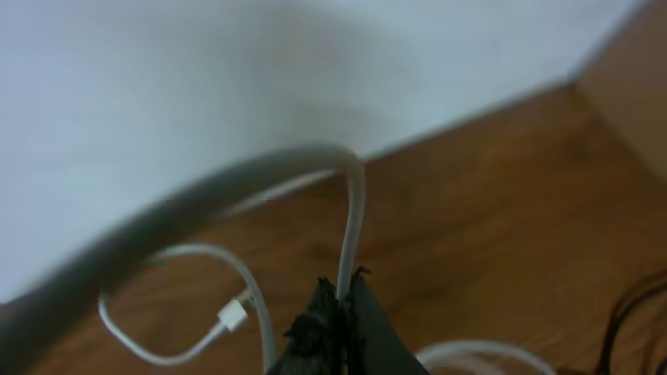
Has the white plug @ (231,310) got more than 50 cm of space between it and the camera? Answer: no
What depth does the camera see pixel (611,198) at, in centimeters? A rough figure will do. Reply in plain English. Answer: I'd say 36 cm.
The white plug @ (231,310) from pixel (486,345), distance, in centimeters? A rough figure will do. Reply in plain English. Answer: About 23 cm.
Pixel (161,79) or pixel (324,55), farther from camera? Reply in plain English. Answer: The more distant is pixel (324,55).
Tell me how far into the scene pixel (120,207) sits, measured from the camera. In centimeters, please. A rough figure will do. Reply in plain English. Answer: Pixel (120,207) sits about 26 cm away.
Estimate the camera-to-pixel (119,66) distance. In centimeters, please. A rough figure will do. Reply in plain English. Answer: Maybe 17 cm.
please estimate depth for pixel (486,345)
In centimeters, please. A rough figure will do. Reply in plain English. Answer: 30 cm from the camera.
